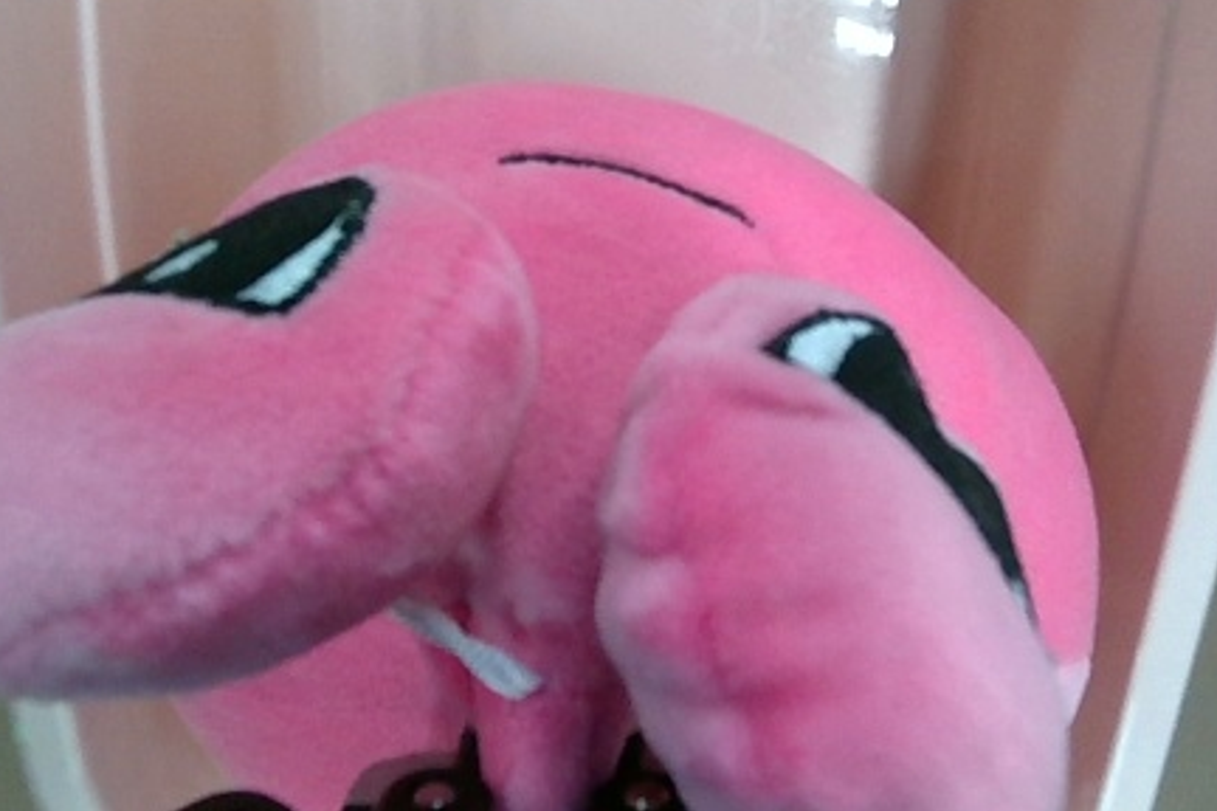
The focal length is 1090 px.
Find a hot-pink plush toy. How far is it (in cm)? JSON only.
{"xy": [562, 423], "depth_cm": 12.0}
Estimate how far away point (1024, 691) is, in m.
0.090
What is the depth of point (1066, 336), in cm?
25.5
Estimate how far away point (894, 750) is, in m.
0.086
